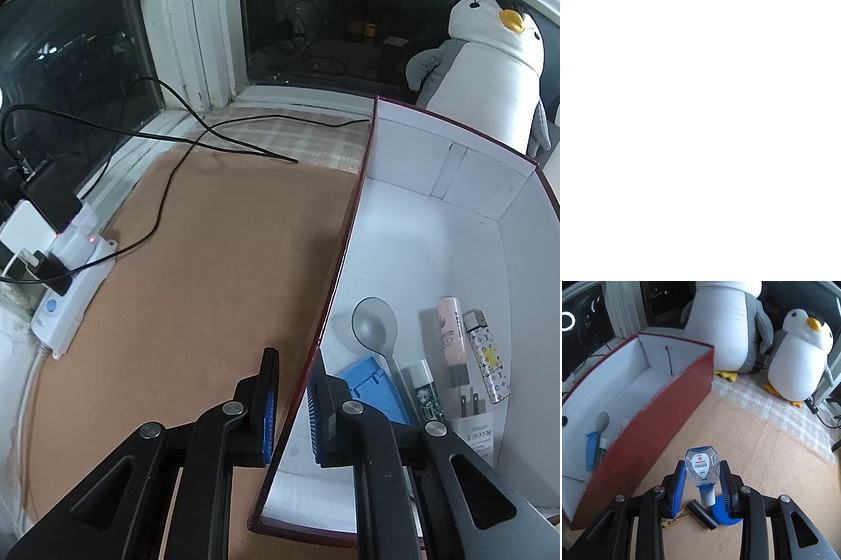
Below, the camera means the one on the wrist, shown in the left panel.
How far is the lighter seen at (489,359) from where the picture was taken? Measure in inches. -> 6.5 inches
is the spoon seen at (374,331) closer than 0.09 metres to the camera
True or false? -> false
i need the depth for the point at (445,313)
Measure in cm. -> 18.7 centimetres
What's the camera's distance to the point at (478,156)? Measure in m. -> 0.197 metres
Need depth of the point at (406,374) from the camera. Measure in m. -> 0.171 metres
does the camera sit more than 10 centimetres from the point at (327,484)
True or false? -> true
